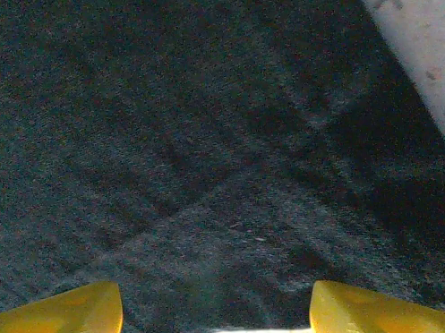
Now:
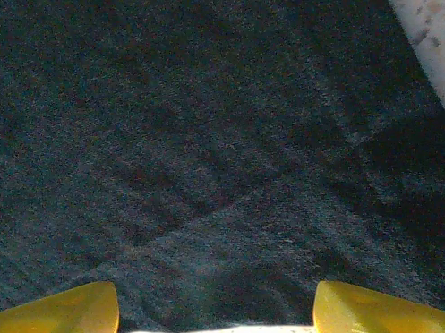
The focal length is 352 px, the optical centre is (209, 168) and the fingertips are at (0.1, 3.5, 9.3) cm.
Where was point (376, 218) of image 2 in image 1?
[349, 210]
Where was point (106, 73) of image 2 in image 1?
[52, 67]
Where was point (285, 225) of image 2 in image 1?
[254, 222]
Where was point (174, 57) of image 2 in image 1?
[116, 44]
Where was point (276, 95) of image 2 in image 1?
[227, 78]
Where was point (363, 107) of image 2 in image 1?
[320, 85]
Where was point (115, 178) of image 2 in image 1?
[78, 180]
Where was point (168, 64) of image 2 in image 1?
[111, 52]
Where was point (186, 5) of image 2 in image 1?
out of view
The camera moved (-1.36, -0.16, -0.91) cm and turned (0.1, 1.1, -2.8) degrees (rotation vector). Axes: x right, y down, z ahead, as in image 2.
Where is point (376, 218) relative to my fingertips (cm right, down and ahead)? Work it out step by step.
Same point in image 1: (349, 210)
Lens distortion: small
Corrected for the turn = (349, 210) rotated by (-0.1, -1.1, 2.8) degrees = (339, 217)
Parallax in x = 339 - 376 = -37 px
Pixels from centre = 339 - 209 = 130 px
Depth = (focal length × move right - pixels from centre × move ahead) / parallax = (352 × (-1.36) - 130 × (-0.91)) / (-37) = (-478.72 - (-118.3)) / (-37) = -360.42 / (-37) = 9.7 cm
Right of the camera = (x - centre x) × depth / focal length = (376 - 209) × 9.7 / 352 = 4.6 cm
Down from the camera = (y - centre y) × depth / focal length = (218 - 168) × 9.7 / 352 = 1.4 cm
From the fingertips = (right, down, depth) - fingertips = (4.6, 1.4, 9.7) - (0.1, 3.5, 9.3) = (4.5, -2.1, 0.4) cm
Would closing now pinch that exact spot? maybe
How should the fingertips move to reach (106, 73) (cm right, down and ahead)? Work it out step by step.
Same point in image 1: (52, 67)
Lens distortion: small
Corrected for the turn = (52, 67) rotated by (-0.1, -1.1, 2.8) degrees = (49, 59)
Parallax in x = 49 - 106 = -57 px
Pixels from centre = 49 - 209 = -160 px
Depth = (focal length × move right - pixels from centre × move ahead) / parallax = (352 × (-1.36) - (-160) × (-0.91)) / (-57) = (-478.72 - 145.6) / (-57) = -624.32 / (-57) = 11.0 cm
Right of the camera = (x - centre x) × depth / focal length = (106 - 209) × 11.0 / 352 = -3.2 cm
Down from the camera = (y - centre y) × depth / focal length = (73 - 168) × 11.0 / 352 = -3.0 cm
From the fingertips = (right, down, depth) - fingertips = (-3.2, -3.0, 11.0) - (0.1, 3.5, 9.3) = (-3.3, -6.5, 1.7) cm
Would closing now pinch that exact spot? no
